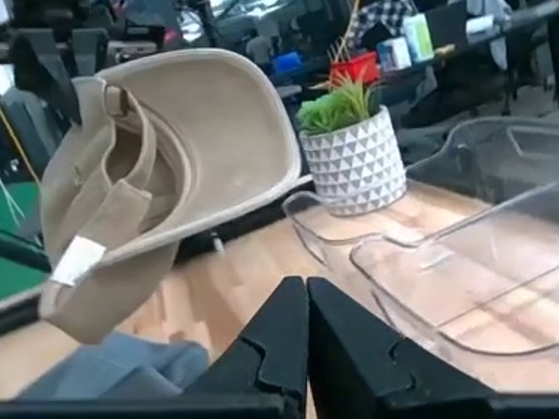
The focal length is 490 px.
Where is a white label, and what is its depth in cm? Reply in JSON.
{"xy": [85, 251], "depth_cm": 30.7}
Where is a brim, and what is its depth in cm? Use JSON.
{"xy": [204, 91], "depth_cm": 36.7}
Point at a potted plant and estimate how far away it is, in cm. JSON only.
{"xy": [348, 136], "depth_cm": 64.8}
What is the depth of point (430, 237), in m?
0.55
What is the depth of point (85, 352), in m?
0.49
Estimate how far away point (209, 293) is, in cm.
61.2
